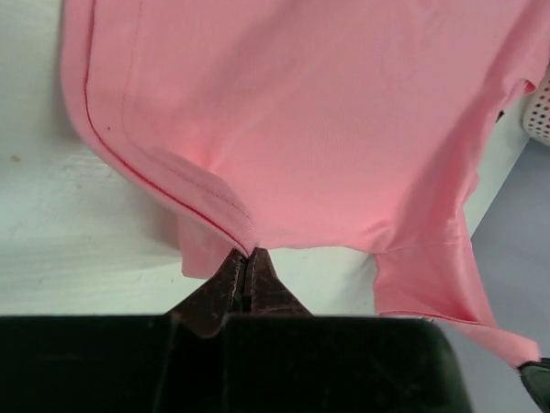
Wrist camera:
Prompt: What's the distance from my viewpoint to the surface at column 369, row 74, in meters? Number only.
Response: 0.271

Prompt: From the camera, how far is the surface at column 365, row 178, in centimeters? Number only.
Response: 33.4

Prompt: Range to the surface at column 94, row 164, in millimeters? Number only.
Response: 170

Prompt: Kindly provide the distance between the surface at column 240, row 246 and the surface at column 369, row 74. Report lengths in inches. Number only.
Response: 7.5

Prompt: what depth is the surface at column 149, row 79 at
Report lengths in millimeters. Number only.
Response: 169

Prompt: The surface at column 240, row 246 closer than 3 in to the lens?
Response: No

